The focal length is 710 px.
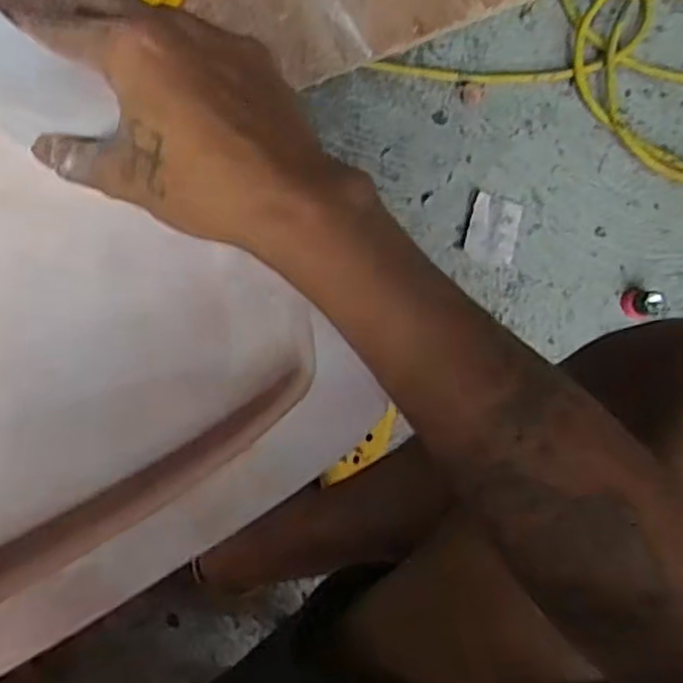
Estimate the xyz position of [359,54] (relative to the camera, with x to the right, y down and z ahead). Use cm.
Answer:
(1.2, -18.1, 43.5)

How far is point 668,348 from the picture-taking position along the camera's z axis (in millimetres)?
358

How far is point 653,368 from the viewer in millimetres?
360

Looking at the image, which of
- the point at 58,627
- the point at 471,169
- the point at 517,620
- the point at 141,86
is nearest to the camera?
the point at 141,86

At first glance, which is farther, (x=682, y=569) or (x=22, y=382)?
(x=22, y=382)

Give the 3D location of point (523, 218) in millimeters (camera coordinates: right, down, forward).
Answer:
(187, -128, 732)

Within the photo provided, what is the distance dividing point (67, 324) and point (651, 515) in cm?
28.1

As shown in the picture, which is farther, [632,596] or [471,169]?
[471,169]

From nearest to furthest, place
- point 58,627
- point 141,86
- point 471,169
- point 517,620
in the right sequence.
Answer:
point 141,86, point 58,627, point 517,620, point 471,169

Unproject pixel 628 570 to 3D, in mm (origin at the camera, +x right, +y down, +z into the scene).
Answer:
(98, 78, 255)

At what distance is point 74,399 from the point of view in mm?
366

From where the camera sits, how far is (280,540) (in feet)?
1.86

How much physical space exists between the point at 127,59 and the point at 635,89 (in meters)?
0.66

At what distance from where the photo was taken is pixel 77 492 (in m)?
0.36

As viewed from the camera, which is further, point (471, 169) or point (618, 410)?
point (471, 169)

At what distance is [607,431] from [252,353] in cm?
18.3

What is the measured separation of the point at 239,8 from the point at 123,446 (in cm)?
27.3

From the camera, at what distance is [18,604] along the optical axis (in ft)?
0.95

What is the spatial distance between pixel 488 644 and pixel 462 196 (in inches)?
18.41

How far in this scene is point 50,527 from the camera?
0.36 m

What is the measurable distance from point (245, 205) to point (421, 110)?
1.693 ft

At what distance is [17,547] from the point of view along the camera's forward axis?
0.36 m

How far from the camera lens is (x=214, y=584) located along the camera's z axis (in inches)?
25.17
